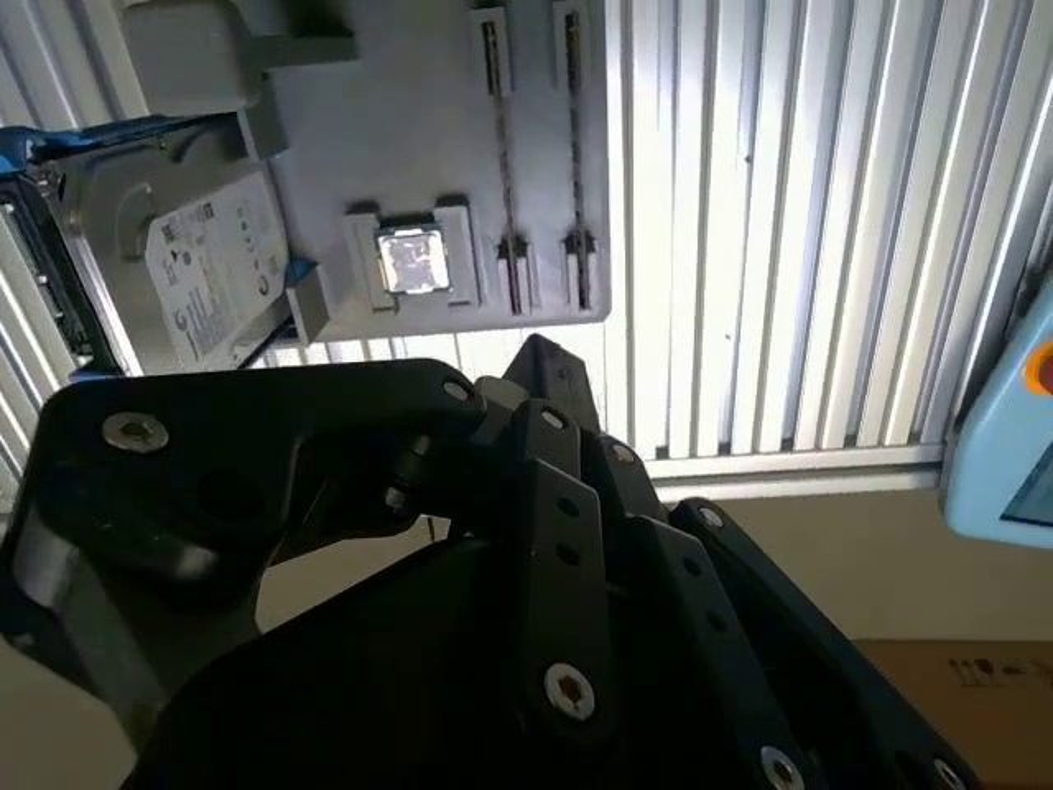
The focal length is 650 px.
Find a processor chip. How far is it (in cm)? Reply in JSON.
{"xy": [412, 250], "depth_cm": 33.7}
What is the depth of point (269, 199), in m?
0.323
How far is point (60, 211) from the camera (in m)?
0.197
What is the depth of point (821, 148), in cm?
32.6
